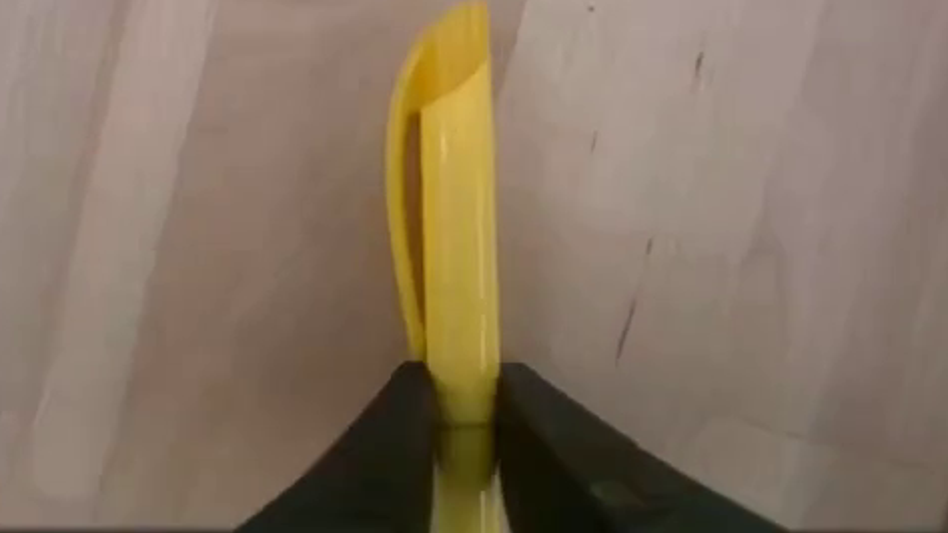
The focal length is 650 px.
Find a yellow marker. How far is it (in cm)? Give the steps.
Position in the image: (447, 211)
Endpoints: (404, 327), (499, 325)
Span in the image = sqrt((499 - 404)**2 + (327 - 325)**2) = 95 px
Real span ~ 1.6 cm
Distance = focal length * real span / span in the image = 650 * 1.6 / 95 = 10.9 cm
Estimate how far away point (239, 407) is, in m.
0.12
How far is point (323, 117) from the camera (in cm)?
11.1
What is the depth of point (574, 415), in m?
0.08
